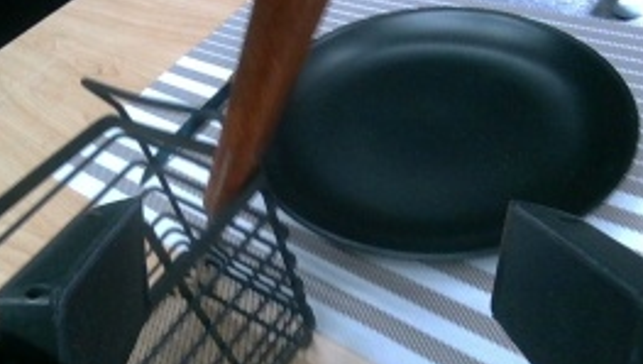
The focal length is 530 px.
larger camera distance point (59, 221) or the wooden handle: point (59, 221)
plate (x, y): (487, 116)
